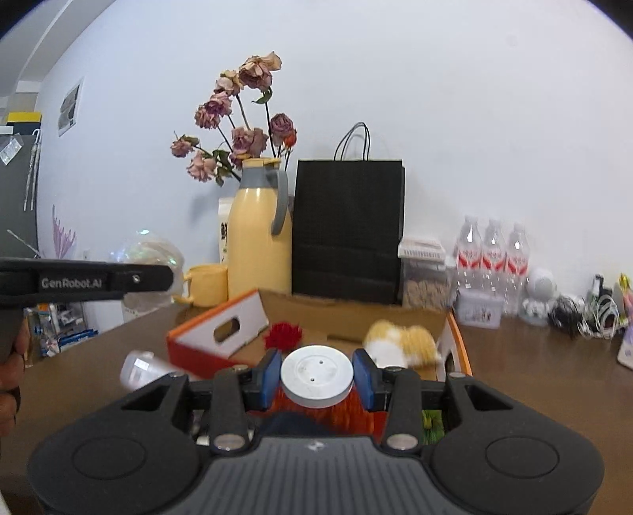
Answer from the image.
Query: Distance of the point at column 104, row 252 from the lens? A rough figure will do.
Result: 1.20 metres.
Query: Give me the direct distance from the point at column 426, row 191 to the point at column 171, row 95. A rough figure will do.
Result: 0.98 metres.
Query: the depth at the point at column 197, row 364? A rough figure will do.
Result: 0.29 metres.
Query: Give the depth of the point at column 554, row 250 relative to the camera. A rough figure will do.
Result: 0.56 metres.
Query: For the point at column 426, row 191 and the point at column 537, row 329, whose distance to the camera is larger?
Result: The point at column 426, row 191.
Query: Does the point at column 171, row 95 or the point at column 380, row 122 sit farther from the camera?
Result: The point at column 171, row 95.
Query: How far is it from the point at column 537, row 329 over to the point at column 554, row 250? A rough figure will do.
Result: 0.21 metres.
